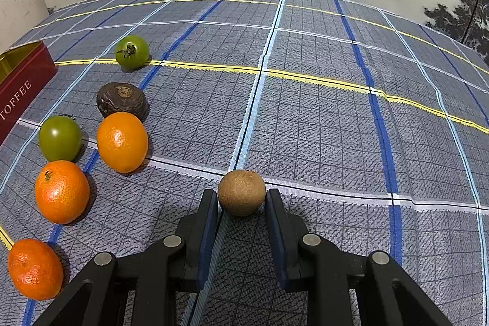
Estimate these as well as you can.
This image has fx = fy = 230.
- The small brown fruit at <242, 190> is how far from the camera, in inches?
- About 4.3 inches
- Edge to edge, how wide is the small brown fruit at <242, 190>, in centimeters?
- About 2.4 centimeters
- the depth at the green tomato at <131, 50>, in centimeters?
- About 19.9 centimeters
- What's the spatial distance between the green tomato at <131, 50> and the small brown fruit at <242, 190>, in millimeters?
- About 178 millimeters
